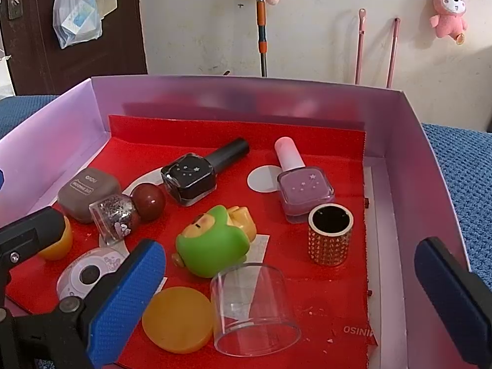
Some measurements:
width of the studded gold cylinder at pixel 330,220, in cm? I'd estimate 2.3 centimetres.
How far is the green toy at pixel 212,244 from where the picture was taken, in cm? 15.0 centimetres.
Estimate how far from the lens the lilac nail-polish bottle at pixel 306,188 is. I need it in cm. 20.3 centimetres.
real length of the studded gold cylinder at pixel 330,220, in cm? around 3.7 centimetres
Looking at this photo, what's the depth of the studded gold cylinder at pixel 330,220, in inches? Somewhere near 6.9 inches.
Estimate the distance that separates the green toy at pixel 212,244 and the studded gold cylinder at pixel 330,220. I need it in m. About 0.069 metres apart.
